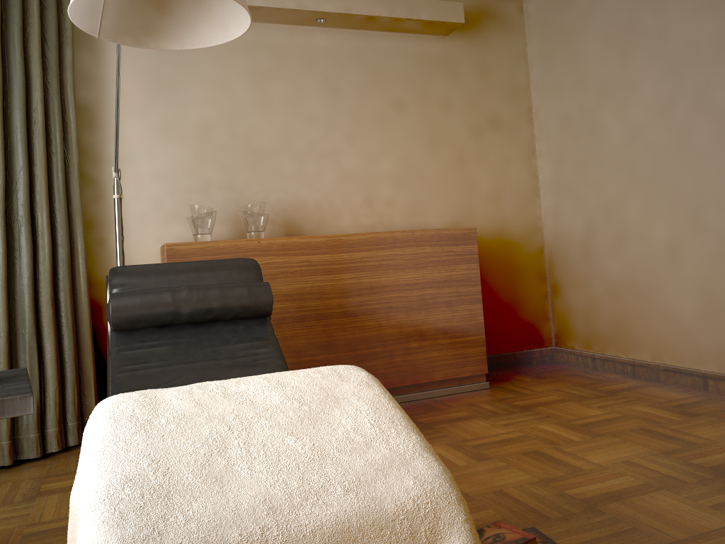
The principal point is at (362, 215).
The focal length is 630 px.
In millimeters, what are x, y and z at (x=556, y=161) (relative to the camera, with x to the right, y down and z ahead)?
(1259, -350, 4065)

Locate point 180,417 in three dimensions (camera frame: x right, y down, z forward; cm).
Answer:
(-35, 38, 119)

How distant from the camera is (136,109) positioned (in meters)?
3.34

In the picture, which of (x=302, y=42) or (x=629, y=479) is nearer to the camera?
(x=629, y=479)

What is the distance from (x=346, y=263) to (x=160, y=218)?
3.38ft

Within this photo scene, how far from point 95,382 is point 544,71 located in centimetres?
324

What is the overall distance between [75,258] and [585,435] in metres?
2.39

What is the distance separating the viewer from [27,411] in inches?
53.2

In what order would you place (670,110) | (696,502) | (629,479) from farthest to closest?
(670,110)
(629,479)
(696,502)

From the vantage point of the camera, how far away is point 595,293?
3.78 metres

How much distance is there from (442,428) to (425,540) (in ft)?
5.91

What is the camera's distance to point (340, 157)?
3.73 m

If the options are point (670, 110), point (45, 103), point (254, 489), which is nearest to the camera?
point (254, 489)

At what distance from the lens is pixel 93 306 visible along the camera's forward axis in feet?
10.4

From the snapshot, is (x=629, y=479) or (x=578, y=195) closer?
(x=629, y=479)

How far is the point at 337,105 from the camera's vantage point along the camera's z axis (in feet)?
12.3

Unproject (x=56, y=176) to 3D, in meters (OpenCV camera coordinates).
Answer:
(-1.42, -0.18, 2.90)

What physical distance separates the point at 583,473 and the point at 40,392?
2.24 m

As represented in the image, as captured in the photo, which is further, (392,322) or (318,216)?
(318,216)

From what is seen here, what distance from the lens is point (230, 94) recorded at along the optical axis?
11.6 feet

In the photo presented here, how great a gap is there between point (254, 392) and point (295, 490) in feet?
1.02

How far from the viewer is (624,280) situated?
140 inches

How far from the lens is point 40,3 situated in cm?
296
